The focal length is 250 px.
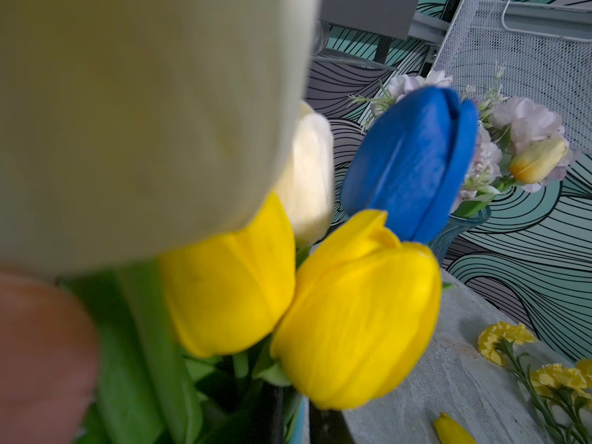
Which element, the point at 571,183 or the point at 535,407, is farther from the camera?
the point at 571,183

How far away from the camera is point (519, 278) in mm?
499

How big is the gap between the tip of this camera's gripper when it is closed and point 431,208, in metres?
0.07

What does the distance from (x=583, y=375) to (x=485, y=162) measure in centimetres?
37.3

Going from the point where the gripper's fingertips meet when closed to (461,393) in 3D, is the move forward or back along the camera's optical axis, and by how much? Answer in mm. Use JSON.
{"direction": "forward", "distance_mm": 254}

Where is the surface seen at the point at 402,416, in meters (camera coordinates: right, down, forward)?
(0.138, 0.235, 0.316)

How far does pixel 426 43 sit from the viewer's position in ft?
1.54

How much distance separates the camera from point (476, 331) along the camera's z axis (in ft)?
1.42

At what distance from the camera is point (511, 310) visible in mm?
521

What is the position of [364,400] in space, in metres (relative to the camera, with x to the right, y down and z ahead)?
(0.017, 0.043, 0.063)

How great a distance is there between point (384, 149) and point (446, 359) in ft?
1.41

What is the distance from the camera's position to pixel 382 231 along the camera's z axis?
0.221 ft

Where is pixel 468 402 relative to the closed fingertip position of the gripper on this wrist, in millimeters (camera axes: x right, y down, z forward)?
(241, 183, 246)

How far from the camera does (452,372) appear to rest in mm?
370

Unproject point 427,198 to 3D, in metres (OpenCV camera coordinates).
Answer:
(0.040, -0.006, 0.076)

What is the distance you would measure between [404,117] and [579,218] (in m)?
0.56

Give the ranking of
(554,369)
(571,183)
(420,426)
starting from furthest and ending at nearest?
(571,183) → (554,369) → (420,426)

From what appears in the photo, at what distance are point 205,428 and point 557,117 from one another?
0.39 m

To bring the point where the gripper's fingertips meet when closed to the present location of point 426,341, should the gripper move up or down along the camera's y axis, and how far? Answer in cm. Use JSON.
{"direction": "up", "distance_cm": 2.3}

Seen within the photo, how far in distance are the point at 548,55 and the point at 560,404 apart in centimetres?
44.6

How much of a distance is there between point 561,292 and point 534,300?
0.05m

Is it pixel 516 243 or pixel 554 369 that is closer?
pixel 554 369

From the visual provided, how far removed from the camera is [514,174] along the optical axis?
0.879ft

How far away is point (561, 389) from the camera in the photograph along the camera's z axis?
1.111 ft

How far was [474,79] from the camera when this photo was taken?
40.6cm

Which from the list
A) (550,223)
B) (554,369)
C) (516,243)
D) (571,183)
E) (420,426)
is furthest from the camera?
(516,243)
